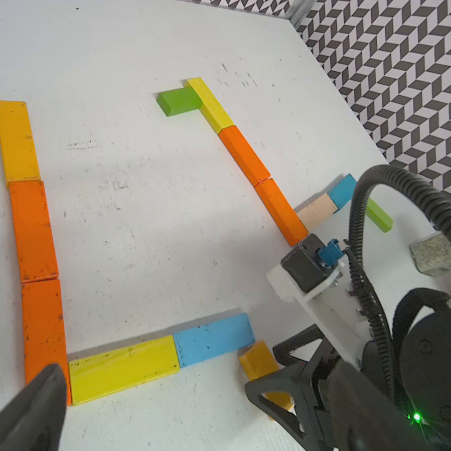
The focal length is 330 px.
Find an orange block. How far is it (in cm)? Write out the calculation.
Position in the image: (230, 136)
Edges: (225, 128), (262, 181)
Size in pixels = √((262 − 225)² + (181 − 128)²) = 65 px
True size ≈ 8.6 cm
Distance = focal length × true size ÷ size in pixels = 330 × 8.6 ÷ 65 = 43.7 cm
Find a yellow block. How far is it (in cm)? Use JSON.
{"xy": [106, 374], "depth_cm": 26.4}
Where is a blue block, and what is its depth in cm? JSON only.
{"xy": [216, 338], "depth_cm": 32.0}
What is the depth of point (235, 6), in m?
0.732
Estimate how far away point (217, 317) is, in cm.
34.5
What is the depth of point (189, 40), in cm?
59.7
